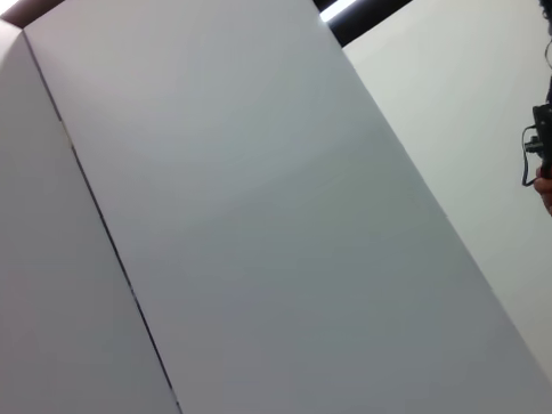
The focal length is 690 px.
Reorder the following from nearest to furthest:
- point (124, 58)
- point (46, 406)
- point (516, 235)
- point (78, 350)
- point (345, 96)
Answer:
point (46, 406)
point (78, 350)
point (345, 96)
point (124, 58)
point (516, 235)

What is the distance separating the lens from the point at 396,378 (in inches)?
31.29

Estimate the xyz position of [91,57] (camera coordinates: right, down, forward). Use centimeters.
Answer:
(-26.8, -21.8, 102.0)

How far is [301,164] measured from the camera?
88.0 centimetres

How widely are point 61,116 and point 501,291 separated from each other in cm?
97.5

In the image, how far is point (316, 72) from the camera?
2.953 ft

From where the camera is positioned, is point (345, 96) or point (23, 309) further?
point (345, 96)

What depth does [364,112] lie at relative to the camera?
0.867 m

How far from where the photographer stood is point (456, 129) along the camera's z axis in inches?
62.56

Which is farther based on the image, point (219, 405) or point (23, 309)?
point (219, 405)

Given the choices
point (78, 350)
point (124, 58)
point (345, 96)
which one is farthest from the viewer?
point (124, 58)

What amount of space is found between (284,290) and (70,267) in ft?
0.857

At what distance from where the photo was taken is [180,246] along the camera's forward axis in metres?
0.915

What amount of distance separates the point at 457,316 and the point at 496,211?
792 millimetres

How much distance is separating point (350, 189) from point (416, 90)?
0.867m

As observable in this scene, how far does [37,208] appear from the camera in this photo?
2.812 feet

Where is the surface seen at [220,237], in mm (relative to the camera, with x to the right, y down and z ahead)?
(-72, 40, 898)

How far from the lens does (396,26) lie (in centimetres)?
169.9

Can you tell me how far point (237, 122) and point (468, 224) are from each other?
2.615 ft

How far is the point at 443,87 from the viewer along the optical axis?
1623 millimetres

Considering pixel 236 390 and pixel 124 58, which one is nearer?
pixel 236 390

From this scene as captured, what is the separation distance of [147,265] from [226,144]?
0.191 m

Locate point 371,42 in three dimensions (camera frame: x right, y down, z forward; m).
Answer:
(0.235, -0.407, 1.713)
